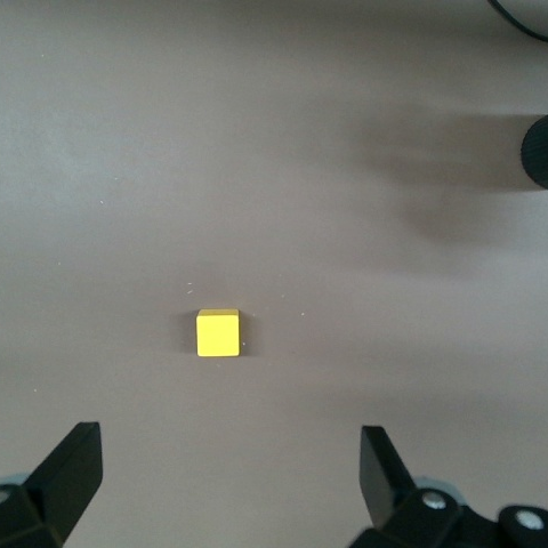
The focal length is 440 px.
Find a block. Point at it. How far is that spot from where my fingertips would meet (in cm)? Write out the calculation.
Where the fingertips would meet: at (235, 436), depth ≈ 16.4 cm
Block: at (217, 325), depth ≈ 52.6 cm
Ahead = object depth - fingertip depth = 52.6 - 16.4 = 36.2 cm
Right of the fingertips ≈ -4.5 cm
Down from the fingertips ≈ 0.0 cm
Straight-line distance = sqrt(ahead^2 + right^2 + down^2) = sqrt(36.2^2 + (-4.5)^2 + 0.0^2) = 36.5 cm
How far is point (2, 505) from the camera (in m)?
0.10
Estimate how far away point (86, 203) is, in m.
0.56
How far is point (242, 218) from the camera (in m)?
0.56
